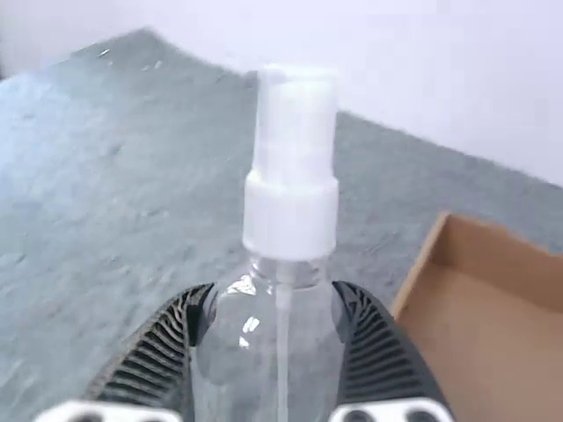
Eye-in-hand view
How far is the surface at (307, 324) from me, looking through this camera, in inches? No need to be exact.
4 inches or so.
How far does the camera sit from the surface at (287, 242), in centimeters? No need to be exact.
Looks like 10 centimeters.
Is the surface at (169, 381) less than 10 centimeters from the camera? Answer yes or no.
Yes
